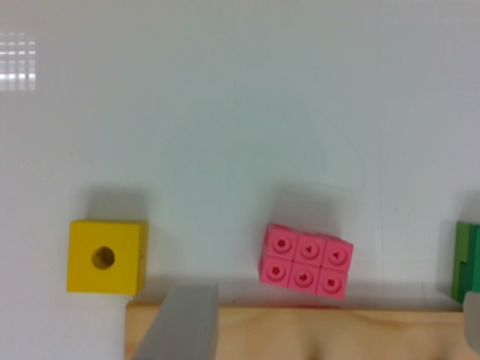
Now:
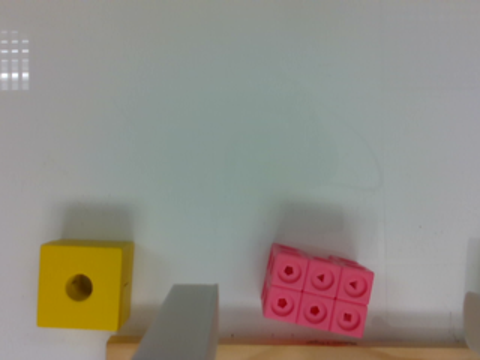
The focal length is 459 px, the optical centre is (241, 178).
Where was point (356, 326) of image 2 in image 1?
[338, 290]
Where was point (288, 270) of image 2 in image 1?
[281, 243]
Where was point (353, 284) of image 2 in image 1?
[335, 254]
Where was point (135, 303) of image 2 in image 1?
[150, 274]
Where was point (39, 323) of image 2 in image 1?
[68, 288]
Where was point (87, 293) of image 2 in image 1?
[110, 262]
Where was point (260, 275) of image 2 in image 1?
[257, 249]
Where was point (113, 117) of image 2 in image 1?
[130, 113]
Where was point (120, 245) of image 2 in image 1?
[138, 222]
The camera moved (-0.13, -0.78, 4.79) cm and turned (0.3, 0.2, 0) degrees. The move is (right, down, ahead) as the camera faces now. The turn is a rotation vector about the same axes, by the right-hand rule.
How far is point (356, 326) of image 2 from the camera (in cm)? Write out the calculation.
In image 1: (338, 290)
Lens distortion: small
Corrected for the turn = (338, 290) rotated by (-0.3, -0.2, 0) degrees = (336, 292)
Parallax in y = 292 − 326 = -34 px
Pixels from centre = 292 − 178 = 114 px
Depth = (focal length × move down − pixels from centre × move ahead) / parallax = (459 × (-0.78) − 114 × 4.79) / (-34) = (-358.02 − 546.06) / (-34) = -904.08 / (-34) = 26.6 cm
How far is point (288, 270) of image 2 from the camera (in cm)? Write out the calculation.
In image 1: (281, 243)
Lens distortion: small
Corrected for the turn = (281, 243) rotated by (-0.3, -0.2, 0) degrees = (279, 245)
Parallax in y = 245 − 270 = -25 px
Pixels from centre = 245 − 178 = 67 px
Depth = (focal length × move down − pixels from centre × move ahead) / parallax = (459 × (-0.78) − 67 × 4.79) / (-25) = (-358.02 − 320.93) / (-25) = -678.95 / (-25) = 27.2 cm
